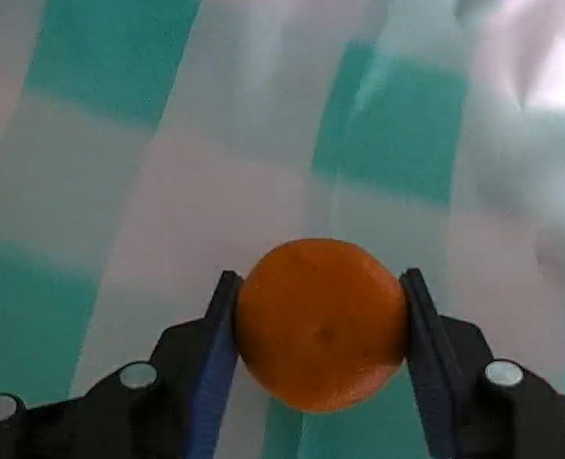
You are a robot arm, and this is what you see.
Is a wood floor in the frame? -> No
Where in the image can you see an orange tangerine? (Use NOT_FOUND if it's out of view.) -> <319, 325>
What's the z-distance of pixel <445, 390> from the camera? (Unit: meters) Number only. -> 0.08
